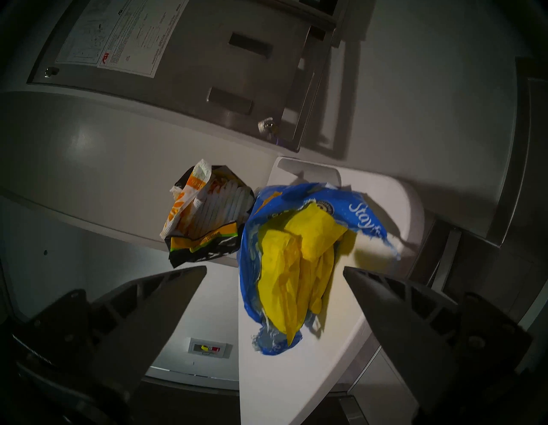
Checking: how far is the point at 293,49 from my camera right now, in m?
Estimated at 0.393 m.
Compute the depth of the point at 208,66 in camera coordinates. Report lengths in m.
I'd say 0.370 m.
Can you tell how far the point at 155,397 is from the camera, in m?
Roughly 0.900 m.
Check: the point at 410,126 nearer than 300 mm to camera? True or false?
False
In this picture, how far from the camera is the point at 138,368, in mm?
It's about 61 mm away.
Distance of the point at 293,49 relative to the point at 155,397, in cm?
About 158.2 cm, straight-line.
